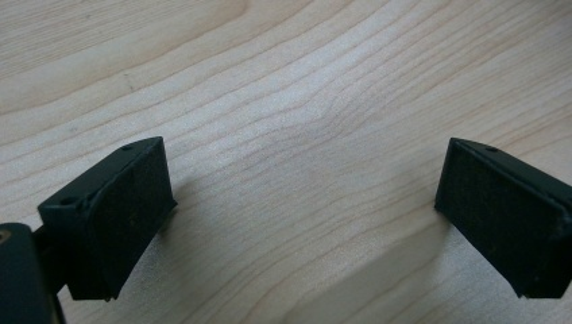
> does the camera sit more than 0.07 metres from the table located at (304, 101)
A. Yes
B. No
A. Yes
> does the camera sit more than 0.2 metres from the spot at pixel (302, 192)
A. Yes
B. No
B. No
> does the camera sit more than 0.074 metres from the spot at pixel (292, 85)
A. Yes
B. No
A. Yes
> does the camera sit more than 0.2 metres from the spot at pixel (167, 192)
A. Yes
B. No
B. No
